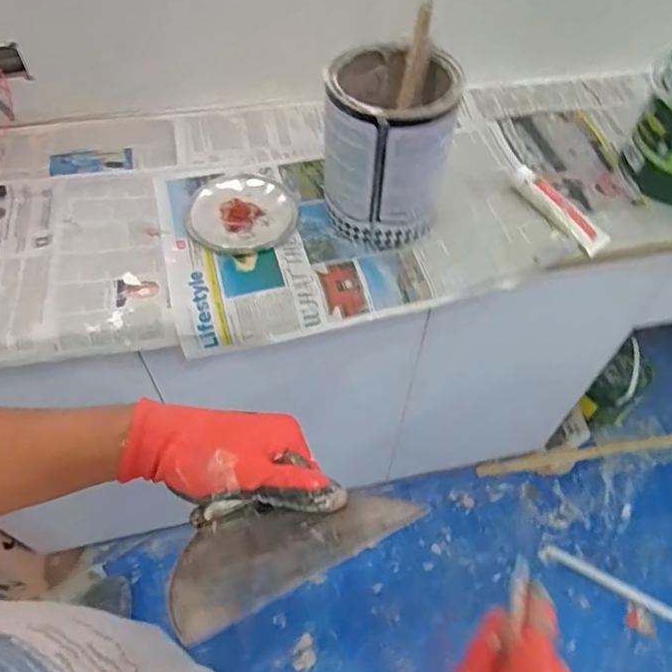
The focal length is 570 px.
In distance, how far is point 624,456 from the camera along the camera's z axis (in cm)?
156.5

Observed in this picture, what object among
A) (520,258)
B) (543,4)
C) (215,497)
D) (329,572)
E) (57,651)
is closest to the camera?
(57,651)

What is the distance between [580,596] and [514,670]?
1242 millimetres

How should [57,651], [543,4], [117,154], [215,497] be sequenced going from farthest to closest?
[543,4]
[117,154]
[215,497]
[57,651]

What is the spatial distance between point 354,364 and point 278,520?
0.561m

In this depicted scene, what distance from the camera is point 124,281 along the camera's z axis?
0.753m

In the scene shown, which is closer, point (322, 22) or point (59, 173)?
point (59, 173)

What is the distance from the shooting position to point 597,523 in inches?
58.11

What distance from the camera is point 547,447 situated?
1.561 meters

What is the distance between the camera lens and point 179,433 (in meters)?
0.378

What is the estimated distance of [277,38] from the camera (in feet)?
3.435

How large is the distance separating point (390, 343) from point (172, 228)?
0.365m

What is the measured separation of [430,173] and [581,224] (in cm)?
26.3

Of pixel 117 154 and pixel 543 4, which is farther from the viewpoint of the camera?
pixel 543 4

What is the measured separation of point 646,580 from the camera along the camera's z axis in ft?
4.563

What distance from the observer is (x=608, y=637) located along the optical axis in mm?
1314

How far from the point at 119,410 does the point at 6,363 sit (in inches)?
15.75

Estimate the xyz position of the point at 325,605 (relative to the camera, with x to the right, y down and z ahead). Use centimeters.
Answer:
(-2.5, 62.9, 133.5)

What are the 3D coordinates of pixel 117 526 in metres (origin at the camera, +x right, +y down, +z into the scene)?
(-0.525, 0.458, 1.382)

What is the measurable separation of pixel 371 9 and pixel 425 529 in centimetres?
118.6

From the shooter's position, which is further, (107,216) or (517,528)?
(517,528)

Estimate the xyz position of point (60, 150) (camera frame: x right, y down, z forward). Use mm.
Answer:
(-432, -292, 904)

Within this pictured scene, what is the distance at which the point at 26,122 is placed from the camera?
0.941 m
